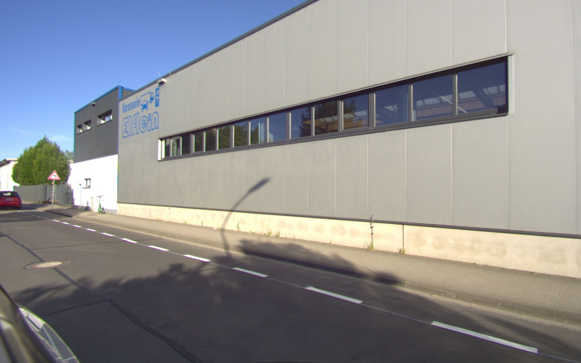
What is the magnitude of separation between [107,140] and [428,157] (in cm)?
2119

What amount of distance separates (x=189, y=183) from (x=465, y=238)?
432 inches

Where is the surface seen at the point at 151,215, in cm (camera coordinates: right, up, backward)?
(-722, -184, -1621)

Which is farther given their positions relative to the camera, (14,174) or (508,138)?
(14,174)

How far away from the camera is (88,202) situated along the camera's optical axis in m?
23.4

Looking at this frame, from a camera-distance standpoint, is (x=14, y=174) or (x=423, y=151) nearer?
(x=423, y=151)

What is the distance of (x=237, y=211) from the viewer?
450 inches

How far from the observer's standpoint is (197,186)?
13.3 metres

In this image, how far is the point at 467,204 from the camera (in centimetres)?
640

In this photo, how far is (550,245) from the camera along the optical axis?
553 centimetres

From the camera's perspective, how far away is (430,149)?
6916 millimetres

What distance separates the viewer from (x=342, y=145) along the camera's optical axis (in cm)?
848

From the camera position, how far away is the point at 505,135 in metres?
6.00

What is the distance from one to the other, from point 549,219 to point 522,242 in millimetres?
601

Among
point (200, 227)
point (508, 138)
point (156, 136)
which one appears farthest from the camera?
point (156, 136)

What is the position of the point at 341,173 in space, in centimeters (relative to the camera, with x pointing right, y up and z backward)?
(155, 20, -848)

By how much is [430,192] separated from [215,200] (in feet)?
27.2

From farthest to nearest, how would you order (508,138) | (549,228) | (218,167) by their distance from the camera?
(218,167)
(508,138)
(549,228)

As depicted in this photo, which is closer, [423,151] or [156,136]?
[423,151]

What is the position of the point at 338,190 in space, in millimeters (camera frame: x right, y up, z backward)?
(1477, -272, -8513)

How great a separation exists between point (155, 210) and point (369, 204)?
12175 mm

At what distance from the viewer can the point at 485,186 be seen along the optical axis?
6212 mm

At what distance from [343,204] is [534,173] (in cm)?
418
